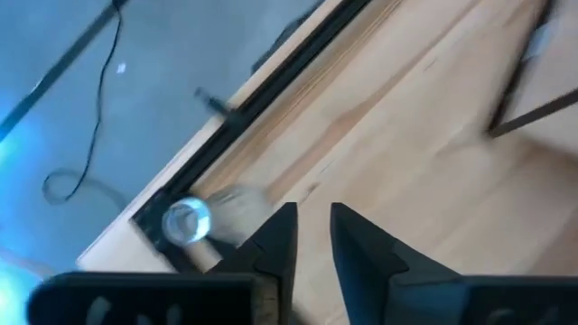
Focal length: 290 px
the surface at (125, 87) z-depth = 1.43 metres.
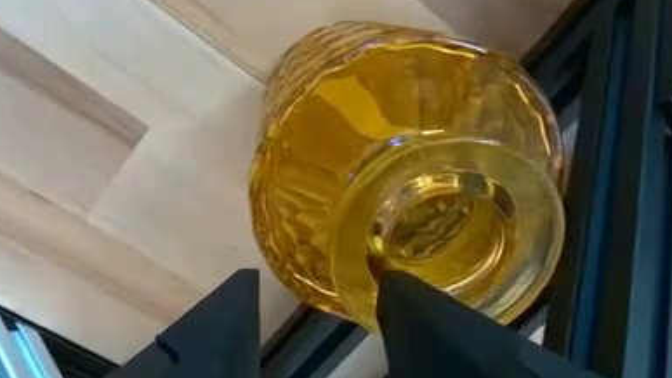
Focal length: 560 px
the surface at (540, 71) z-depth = 0.20 metres.
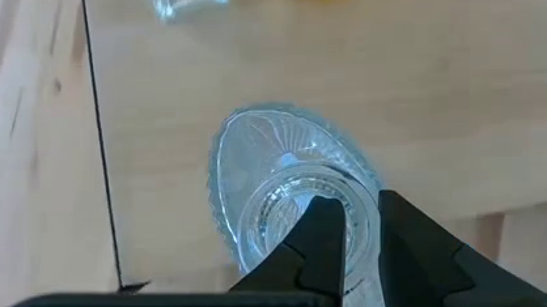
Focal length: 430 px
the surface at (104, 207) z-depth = 0.25 metres.
